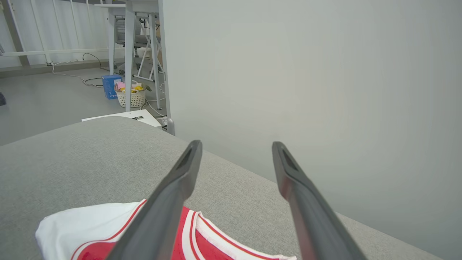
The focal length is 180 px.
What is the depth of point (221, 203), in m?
0.301
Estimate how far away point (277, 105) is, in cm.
50.2
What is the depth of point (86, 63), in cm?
254.4
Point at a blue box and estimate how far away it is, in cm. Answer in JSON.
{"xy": [111, 79], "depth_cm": 156.9}
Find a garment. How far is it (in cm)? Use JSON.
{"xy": [79, 233], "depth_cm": 22.9}
